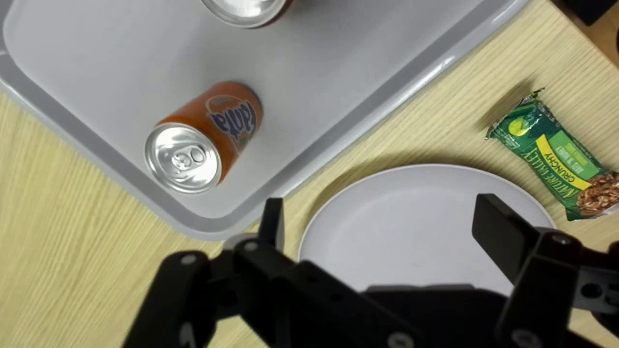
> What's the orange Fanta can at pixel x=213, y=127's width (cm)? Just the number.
5.5
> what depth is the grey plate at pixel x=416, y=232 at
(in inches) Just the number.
14.3
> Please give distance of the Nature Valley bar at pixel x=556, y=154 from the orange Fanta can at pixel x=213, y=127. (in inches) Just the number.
10.5
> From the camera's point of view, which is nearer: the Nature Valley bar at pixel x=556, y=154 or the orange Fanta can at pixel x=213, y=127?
orange Fanta can
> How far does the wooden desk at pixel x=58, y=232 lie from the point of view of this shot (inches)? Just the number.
17.1
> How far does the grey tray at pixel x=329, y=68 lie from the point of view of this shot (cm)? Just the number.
29.7
